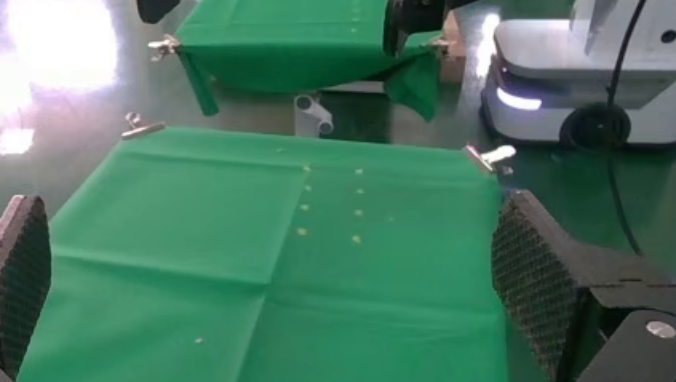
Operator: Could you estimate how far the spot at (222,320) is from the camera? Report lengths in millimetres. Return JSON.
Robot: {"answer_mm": 735}
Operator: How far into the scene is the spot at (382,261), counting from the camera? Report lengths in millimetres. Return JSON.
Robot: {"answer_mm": 828}
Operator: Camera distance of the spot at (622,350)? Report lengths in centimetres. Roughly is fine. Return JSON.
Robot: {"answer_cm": 11}
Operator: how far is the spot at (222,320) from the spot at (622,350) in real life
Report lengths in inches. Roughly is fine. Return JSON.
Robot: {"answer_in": 26}
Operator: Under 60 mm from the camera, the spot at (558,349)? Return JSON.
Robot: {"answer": false}
